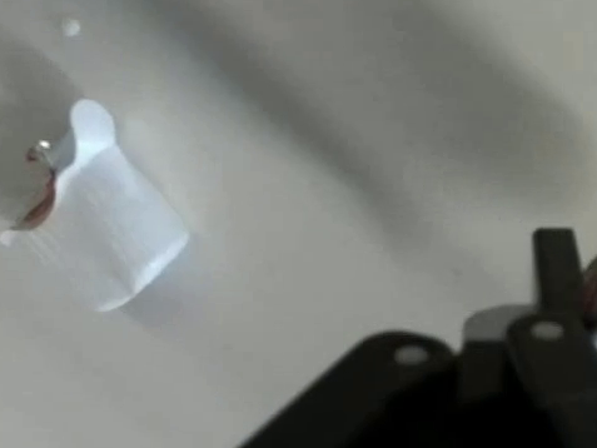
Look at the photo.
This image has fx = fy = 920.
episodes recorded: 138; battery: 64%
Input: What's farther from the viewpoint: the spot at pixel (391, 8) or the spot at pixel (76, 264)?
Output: Out of the spot at pixel (391, 8) and the spot at pixel (76, 264), the one further from the camera is the spot at pixel (76, 264).
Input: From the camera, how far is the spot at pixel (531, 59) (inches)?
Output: Measured from the camera, the spot at pixel (531, 59) is 7.3 inches away.
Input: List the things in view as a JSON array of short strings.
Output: ["small white translucent container with a rounded tab", "black gripper", "pale surface", "small white speck", "reddish item at the right edge"]
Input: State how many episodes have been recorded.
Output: 138 episodes have been recorded.
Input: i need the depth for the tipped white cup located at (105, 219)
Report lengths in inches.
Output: The picture puts the tipped white cup located at (105, 219) at a depth of 8.4 inches.
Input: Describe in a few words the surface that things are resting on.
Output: A smooth, pale, off-white surface
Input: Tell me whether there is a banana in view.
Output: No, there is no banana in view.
